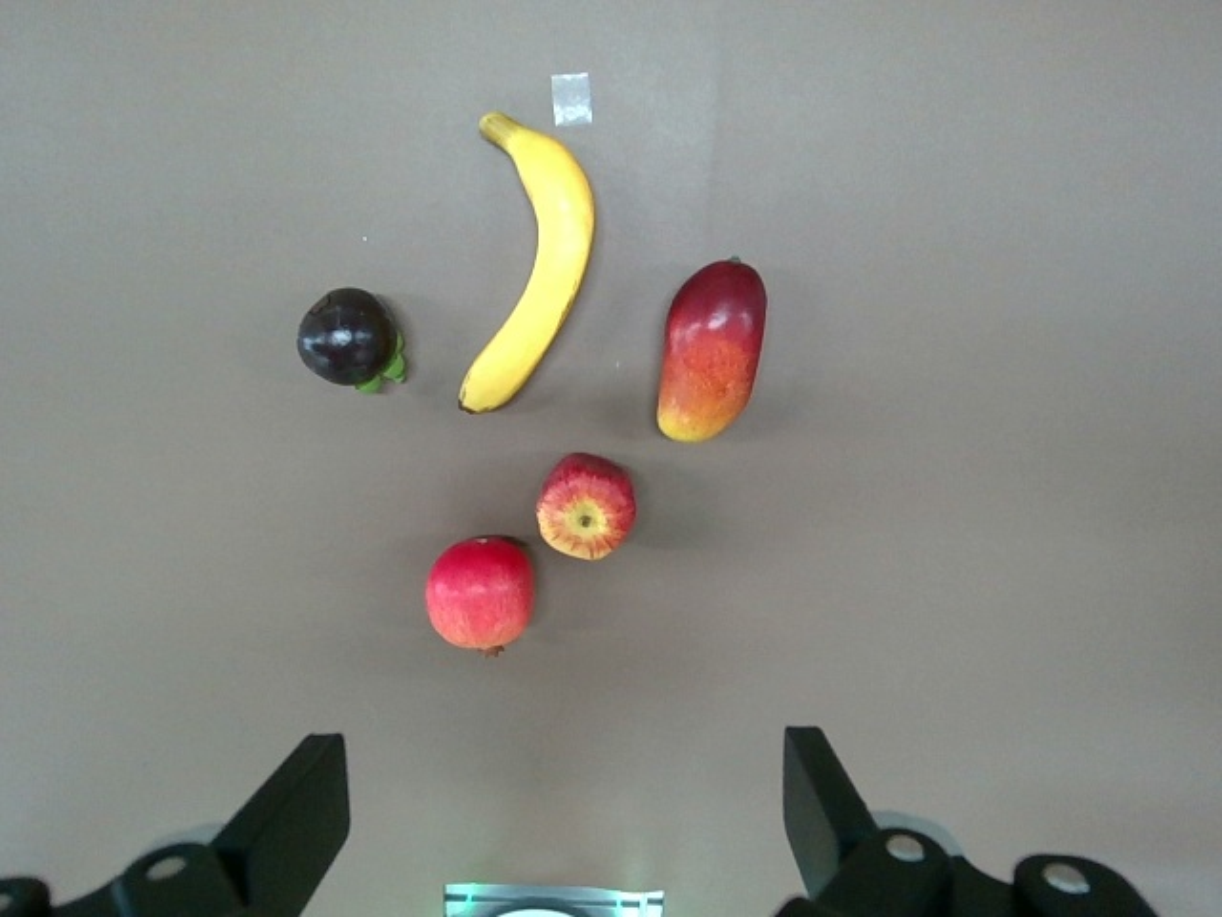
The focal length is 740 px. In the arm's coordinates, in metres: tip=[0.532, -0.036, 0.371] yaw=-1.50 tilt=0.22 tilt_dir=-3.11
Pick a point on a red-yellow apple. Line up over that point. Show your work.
Red-yellow apple: at (587, 501)
Going straight down, the gripper lands at: (605, 391)
Error right in the image ≈ -0.012 m
Error up in the image ≈ -0.058 m
Image right, in the arm's axes = (cos(yaw), sin(yaw)) = (cos(-1.50), sin(-1.50)) = (0.071, -0.997)
Image up, in the arm's axes = (-sin(yaw), cos(yaw)) = (0.997, 0.071)
Move = error right × image right + error up × image up = -0.012 × (0.071, -0.997) + (-0.058) × (0.997, 0.071) = (-0.059, 0.008) m
Target = tip + move = (0.532, -0.036) + (-0.059, 0.008) = (0.473, -0.028) m
Distance to move = √((-0.059)² + 0.008²) = 0.060 m
Lined up already (within 0.02 m)? 0.060 ≥ 0.02, so no
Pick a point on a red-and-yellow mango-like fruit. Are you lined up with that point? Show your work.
Red-and-yellow mango-like fruit: at (715, 319)
Going straight down, the gripper lands at: (605, 391)
Error right in the image ≈ 0.069 m
Error up in the image ≈ 0.055 m
Image right, in the arm's axes = (cos(yaw), sin(yaw)) = (cos(-1.50), sin(-1.50)) = (0.071, -0.997)
Image up, in the arm's axes = (-sin(yaw), cos(yaw)) = (0.997, 0.071)
Move = error right × image right + error up × image up = 0.069 × (0.071, -0.997) + 0.055 × (0.997, 0.071) = (0.060, -0.065) m
Target = tip + move = (0.532, -0.036) + (0.060, -0.065) = (0.592, -0.101) m
Distance to move = √(0.060² + (-0.065)²) = 0.088 m
Lined up (within 0.02 m)? 0.088 ≥ 0.02, so no
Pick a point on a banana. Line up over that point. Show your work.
Banana: at (554, 180)
Going straight down, the gripper lands at: (605, 391)
Error right in the image ≈ -0.027 m
Error up in the image ≈ 0.139 m
Image right, in the arm's axes = (cos(yaw), sin(yaw)) = (cos(-1.50), sin(-1.50)) = (0.071, -0.997)
Image up, in the arm's axes = (-sin(yaw), cos(yaw)) = (0.997, 0.071)
Move = error right × image right + error up × image up = -0.027 × (0.071, -0.997) + 0.139 × (0.997, 0.071) = (0.137, 0.037) m
Target = tip + move = (0.532, -0.036) + (0.137, 0.037) = (0.669, 0.001) m
Distance to move = √(0.137² + 0.037²) = 0.142 m
Lined up already (within 0.02 m)? 0.142 ≥ 0.02, so no
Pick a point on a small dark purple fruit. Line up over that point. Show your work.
Small dark purple fruit: at (350, 342)
Going straight down, the gripper lands at: (605, 391)
Error right in the image ≈ -0.158 m
Error up in the image ≈ 0.045 m
Image right, in the arm's axes = (cos(yaw), sin(yaw)) = (cos(-1.50), sin(-1.50)) = (0.071, -0.997)
Image up, in the arm's axes = (-sin(yaw), cos(yaw)) = (0.997, 0.071)
Move = error right × image right + error up × image up = -0.158 × (0.071, -0.997) + 0.045 × (0.997, 0.071) = (0.034, 0.161) m
Target = tip + move = (0.532, -0.036) + (0.034, 0.161) = (0.566, 0.125) m
Distance to move = √(0.034² + 0.161²) = 0.165 m
Lined up already (within 0.02 m)? 0.165 ≥ 0.02, so no
